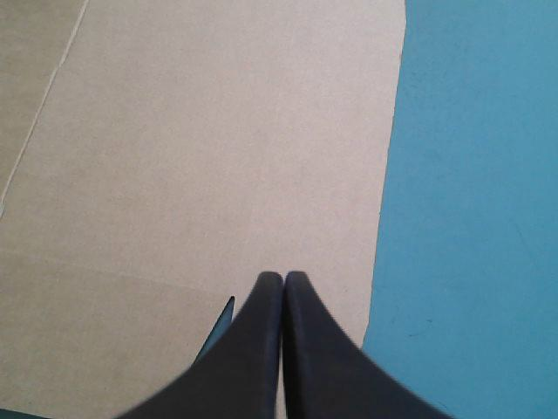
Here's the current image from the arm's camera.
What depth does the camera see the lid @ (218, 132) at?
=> ~0.358 metres.
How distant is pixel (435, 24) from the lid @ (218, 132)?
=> ~0.231 metres.
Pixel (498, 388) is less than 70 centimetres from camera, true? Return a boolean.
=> True
